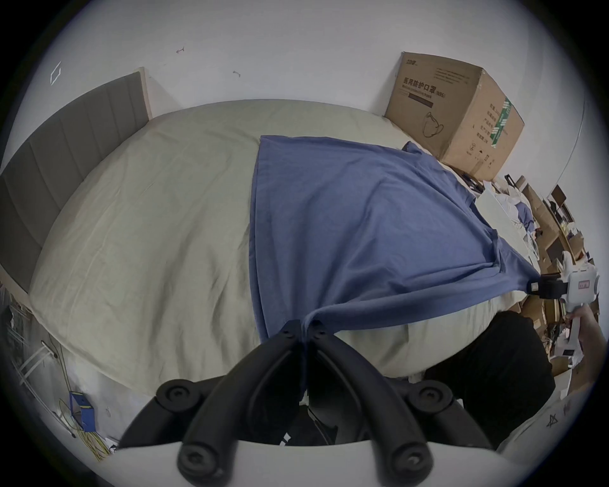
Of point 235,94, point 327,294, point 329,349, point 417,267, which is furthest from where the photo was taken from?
point 235,94

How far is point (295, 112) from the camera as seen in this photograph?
60.7cm

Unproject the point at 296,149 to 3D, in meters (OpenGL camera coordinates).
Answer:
(-0.020, 0.209, -0.364)

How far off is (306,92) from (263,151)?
31.19 inches

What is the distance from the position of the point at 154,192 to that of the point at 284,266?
0.303m

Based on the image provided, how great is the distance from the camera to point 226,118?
0.516 m

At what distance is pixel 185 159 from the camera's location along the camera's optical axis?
333 millimetres

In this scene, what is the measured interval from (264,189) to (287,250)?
126 mm

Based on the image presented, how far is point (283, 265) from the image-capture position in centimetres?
20.2

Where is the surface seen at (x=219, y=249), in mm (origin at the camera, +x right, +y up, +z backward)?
(-108, -6, -212)

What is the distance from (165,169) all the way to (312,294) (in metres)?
0.416

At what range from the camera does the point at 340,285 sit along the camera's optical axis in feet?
0.594

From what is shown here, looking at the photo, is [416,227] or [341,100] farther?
[341,100]

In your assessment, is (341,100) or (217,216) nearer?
(217,216)

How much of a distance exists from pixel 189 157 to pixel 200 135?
0.151 m

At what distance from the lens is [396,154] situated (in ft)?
1.346

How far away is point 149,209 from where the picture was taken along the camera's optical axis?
23.7cm

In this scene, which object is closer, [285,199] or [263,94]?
[285,199]

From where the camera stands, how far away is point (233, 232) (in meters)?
0.229

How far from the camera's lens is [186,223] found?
229 millimetres

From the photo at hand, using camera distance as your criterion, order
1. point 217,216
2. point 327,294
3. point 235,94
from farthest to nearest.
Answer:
1. point 235,94
2. point 217,216
3. point 327,294

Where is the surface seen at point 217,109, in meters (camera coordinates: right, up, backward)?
(-0.410, 0.629, -0.621)

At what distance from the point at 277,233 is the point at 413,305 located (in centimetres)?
17.8
